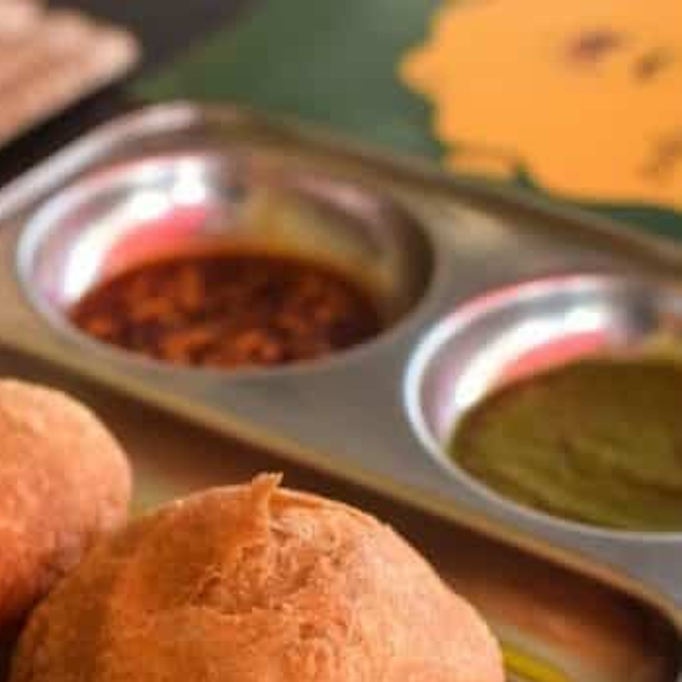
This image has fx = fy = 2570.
<question>Depth check: is the spot at pixel column 360, row 102 in front of the spot at pixel column 571, row 468 from the camera's point of view? Yes or no?</question>
<answer>no</answer>
<question>Which is further off, the red chutney located at column 231, row 309 or the spot at pixel column 303, row 49?</question>
<answer>the spot at pixel column 303, row 49</answer>
<question>depth of the small steel bowl located at column 208, row 219
(in meters)</question>
<answer>~0.572m</answer>
